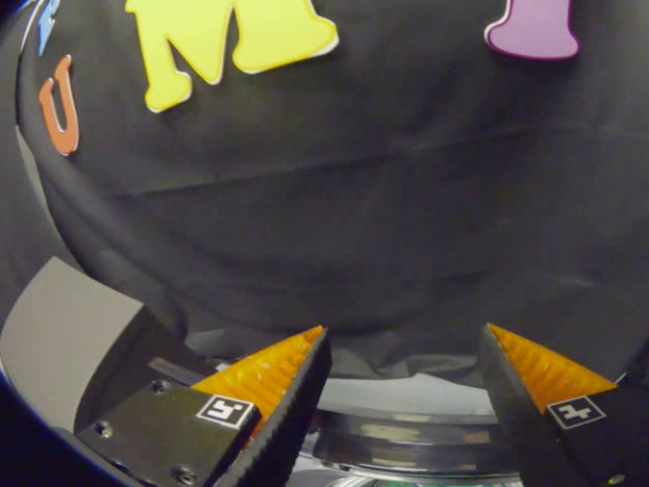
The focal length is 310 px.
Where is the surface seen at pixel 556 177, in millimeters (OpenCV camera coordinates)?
(347, -111, 364)

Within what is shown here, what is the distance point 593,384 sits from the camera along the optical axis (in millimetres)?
66

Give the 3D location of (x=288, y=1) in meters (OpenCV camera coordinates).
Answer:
(-0.076, -0.331, 0.267)

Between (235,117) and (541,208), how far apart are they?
20.51 inches

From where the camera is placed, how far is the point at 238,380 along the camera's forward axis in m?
0.11

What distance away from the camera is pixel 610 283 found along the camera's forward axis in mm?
389

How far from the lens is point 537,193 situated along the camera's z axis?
0.40 meters

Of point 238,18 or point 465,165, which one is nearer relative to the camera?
point 238,18

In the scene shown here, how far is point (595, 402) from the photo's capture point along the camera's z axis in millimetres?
53

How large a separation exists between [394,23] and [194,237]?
0.63m

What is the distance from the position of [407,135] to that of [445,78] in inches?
4.19

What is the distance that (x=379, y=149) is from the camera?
1.371 ft

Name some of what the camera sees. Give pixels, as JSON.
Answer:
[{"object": "washing machine", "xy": [411, 439]}, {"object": "grey panel", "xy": [61, 338]}]

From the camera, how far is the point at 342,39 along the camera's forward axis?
0.992 feet

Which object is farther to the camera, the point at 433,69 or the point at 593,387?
the point at 433,69

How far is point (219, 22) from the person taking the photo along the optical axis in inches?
11.90

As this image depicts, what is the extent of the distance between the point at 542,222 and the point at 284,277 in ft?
1.81

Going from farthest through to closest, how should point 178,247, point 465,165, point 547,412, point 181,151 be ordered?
point 178,247 → point 181,151 → point 465,165 → point 547,412
